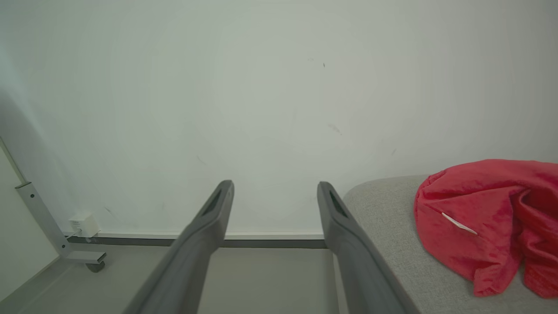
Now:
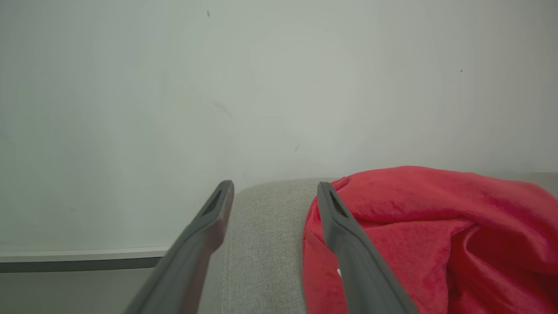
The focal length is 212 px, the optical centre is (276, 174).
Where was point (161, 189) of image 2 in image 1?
[290, 188]
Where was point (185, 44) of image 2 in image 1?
[308, 88]
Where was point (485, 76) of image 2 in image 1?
out of view
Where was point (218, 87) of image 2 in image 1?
[331, 112]
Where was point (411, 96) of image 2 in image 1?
[508, 91]
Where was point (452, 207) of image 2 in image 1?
[510, 179]
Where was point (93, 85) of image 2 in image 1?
[252, 123]
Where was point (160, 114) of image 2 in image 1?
[291, 136]
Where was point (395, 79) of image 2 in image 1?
[489, 79]
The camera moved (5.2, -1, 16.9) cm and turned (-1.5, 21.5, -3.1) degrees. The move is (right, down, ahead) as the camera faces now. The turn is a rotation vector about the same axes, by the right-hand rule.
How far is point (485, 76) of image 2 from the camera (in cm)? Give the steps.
In image 1: out of view, so can't triangulate
Depth ≈ 47.0 cm
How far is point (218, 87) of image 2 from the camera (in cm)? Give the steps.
In image 1: (331, 112)
Lens distortion: small
With the camera's turn undone = (331, 112) rotated by (1.5, -21.5, 3.1) degrees = (254, 109)
Parallax in x = 254 − 218 = 36 px
Pixels from centre = 254 − 276 = -22 px
Depth = (focal length × move right − pixels from centre × move ahead) ÷ parallax = (212 × 5.2 − (-22) × 16.9) ÷ 36 = (1102.4 − (-371.8)) ÷ 36 = 1474.2 ÷ 36 = 41.0 cm
